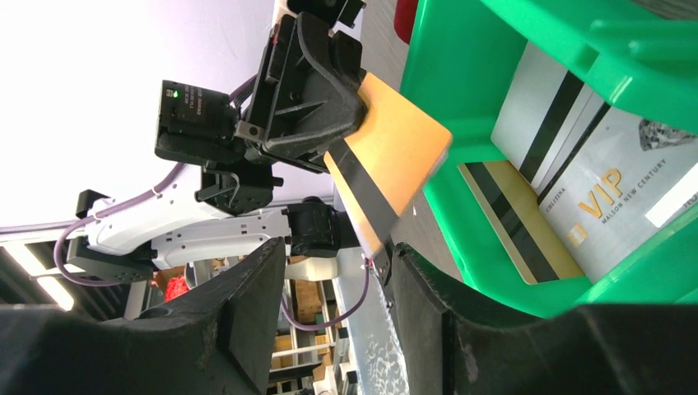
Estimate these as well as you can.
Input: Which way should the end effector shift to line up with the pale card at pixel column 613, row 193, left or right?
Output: right
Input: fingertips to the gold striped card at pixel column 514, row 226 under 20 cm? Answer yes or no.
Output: Yes
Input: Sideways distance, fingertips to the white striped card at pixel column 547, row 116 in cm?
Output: right: 11.3
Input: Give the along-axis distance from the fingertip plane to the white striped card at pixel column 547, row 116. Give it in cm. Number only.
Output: 7.6
